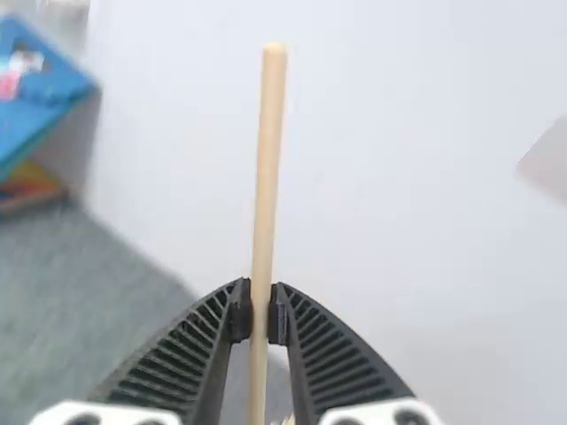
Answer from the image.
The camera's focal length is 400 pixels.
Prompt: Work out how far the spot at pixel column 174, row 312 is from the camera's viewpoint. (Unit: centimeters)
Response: Somewhere near 52.5 centimeters.

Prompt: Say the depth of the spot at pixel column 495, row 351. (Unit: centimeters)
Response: 41.2 centimeters from the camera.

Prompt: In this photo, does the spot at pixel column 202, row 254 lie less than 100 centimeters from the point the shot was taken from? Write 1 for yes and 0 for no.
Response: 1

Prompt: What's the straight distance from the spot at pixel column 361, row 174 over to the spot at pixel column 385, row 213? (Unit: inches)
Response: They're about 1.9 inches apart.

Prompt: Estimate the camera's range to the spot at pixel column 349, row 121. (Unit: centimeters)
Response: I'd estimate 39.8 centimeters.

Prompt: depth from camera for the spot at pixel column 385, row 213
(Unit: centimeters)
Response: I'd say 41.5 centimeters.

